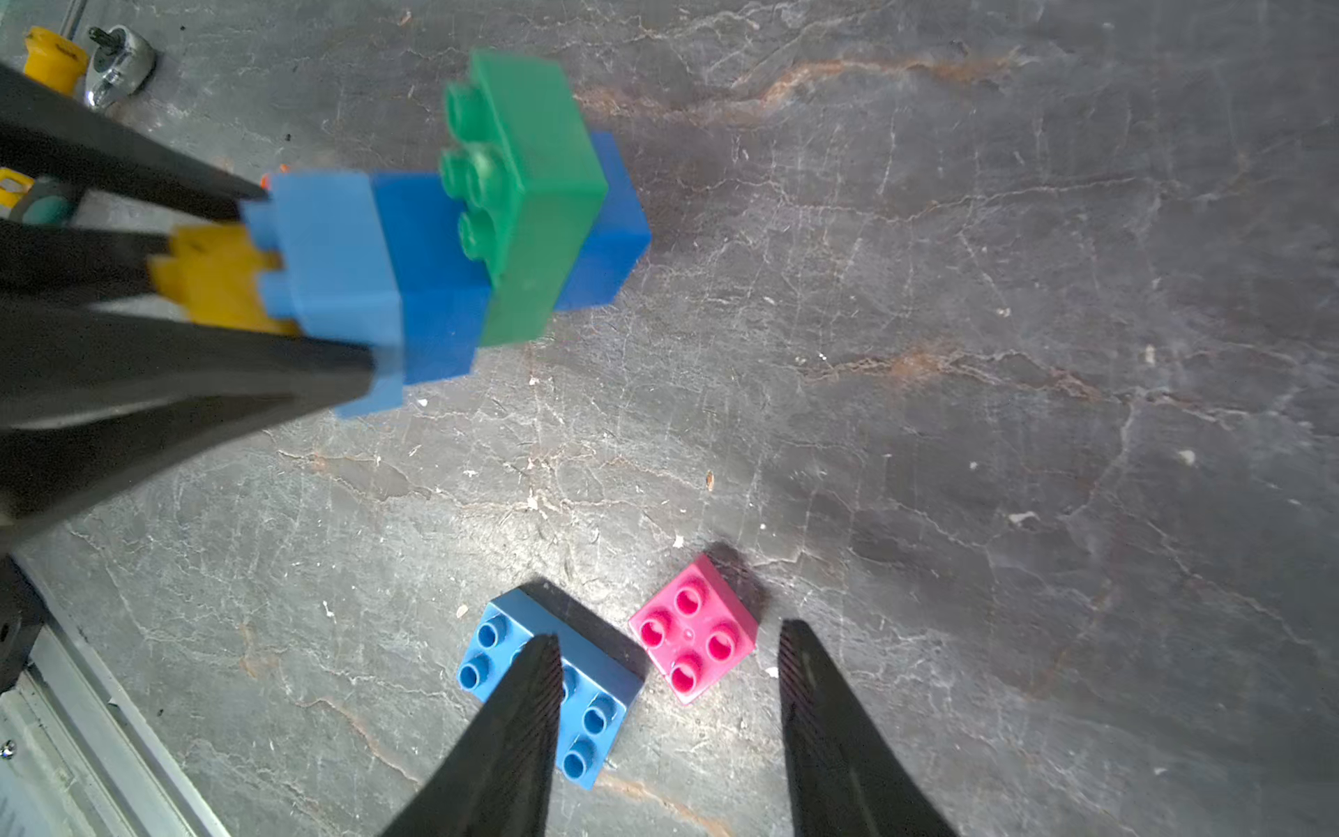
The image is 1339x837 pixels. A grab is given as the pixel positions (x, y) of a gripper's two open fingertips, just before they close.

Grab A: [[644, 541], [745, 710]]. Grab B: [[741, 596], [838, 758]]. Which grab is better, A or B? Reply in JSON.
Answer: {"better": "A", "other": "finger_hits_object"}

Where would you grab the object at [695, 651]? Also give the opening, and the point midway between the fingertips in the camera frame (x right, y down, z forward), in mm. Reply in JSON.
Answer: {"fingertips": [[640, 537], [758, 711]], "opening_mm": 68, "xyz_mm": [14, 72, 170]}

